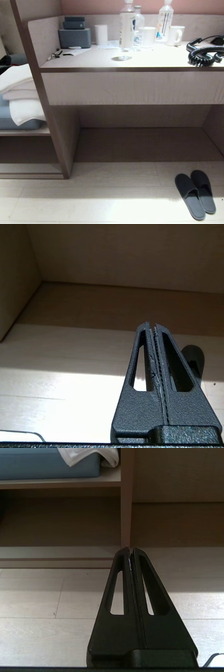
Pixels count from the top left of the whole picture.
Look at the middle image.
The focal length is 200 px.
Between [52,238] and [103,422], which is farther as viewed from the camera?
[52,238]

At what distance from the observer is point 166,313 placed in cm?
109.2

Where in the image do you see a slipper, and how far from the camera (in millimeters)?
[195,357], 810 millimeters

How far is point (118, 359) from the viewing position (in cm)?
89.9

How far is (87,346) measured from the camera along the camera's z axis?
37.78 inches

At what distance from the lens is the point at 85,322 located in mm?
1070

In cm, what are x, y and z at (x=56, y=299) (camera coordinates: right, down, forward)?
(-31.5, -21.2, 121.4)

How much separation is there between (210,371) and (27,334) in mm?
873

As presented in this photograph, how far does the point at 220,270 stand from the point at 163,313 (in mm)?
419

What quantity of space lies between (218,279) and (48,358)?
103.3 cm

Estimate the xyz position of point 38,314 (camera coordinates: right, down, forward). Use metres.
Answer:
(-0.386, -0.116, 1.129)

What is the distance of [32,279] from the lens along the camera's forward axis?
3.988ft

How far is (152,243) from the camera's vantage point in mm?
1059

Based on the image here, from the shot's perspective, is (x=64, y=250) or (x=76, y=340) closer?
(x=76, y=340)

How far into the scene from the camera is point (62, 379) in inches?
33.36

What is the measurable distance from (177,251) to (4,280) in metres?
0.88

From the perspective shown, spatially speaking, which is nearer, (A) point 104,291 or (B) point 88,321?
(B) point 88,321

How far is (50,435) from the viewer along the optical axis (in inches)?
27.68
